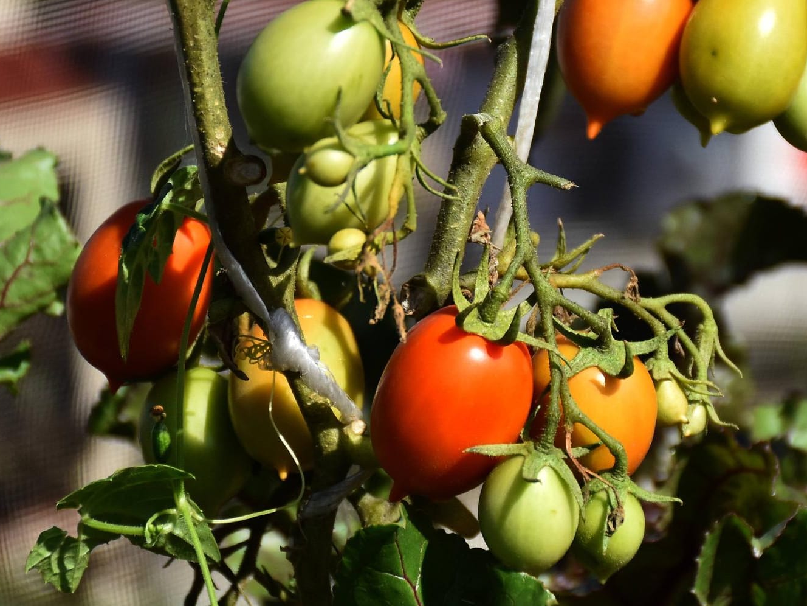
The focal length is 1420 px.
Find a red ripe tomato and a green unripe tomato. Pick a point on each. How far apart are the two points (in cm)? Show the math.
Red ripe tomato: pixel (448, 406), depth ≈ 41.8 cm
Green unripe tomato: pixel (745, 45), depth ≈ 45.4 cm
Difference across the image ≈ 14.7 cm
Depth difference = 45.4 - 41.8 = 3.6 cm
Straight-line distance = √(difference across the image² + depth difference²) = √(14.7² + 3.6²) = 15.1 cm
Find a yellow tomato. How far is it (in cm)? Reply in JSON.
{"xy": [281, 395], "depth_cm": 47.2}
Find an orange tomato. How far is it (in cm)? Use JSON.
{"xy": [151, 307], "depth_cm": 46.0}
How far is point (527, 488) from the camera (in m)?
0.412
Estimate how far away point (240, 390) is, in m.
0.473
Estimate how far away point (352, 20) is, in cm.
38.3
